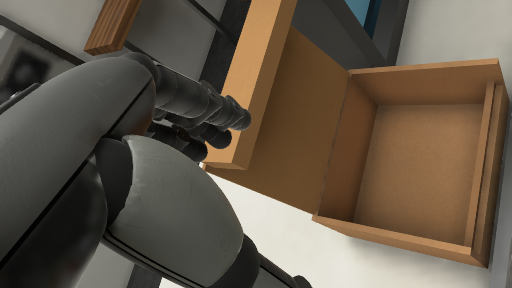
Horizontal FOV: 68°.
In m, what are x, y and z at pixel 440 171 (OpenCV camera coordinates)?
(0.274, 0.041, 0.563)

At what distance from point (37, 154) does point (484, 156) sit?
522 mm

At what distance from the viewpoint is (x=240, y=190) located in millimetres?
801

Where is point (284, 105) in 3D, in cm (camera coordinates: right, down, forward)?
(3.7, -5.0, 49.7)

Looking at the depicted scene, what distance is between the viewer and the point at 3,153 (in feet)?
0.20

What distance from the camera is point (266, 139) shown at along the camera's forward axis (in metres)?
0.48

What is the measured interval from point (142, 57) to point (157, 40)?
6.995 feet

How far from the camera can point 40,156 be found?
0.205 ft

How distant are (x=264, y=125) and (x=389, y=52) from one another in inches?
12.60

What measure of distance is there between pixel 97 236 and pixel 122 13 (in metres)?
1.77

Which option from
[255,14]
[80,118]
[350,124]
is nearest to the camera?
[80,118]

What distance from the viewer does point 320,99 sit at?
1.779 feet

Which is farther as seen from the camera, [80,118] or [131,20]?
[131,20]

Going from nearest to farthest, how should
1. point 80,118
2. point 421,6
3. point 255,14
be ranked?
point 80,118 → point 255,14 → point 421,6

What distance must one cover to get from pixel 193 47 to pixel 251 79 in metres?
2.01

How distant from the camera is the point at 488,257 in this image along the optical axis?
48.9 centimetres

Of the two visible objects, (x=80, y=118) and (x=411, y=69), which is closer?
(x=80, y=118)

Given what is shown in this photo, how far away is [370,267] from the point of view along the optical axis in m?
0.58

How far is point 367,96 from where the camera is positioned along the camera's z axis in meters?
0.63

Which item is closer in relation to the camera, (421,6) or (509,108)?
(509,108)

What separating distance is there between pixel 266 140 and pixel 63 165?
415mm

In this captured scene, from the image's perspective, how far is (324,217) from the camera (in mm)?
526

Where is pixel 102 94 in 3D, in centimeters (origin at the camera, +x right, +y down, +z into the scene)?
(-3.4, -1.1, 8.4)
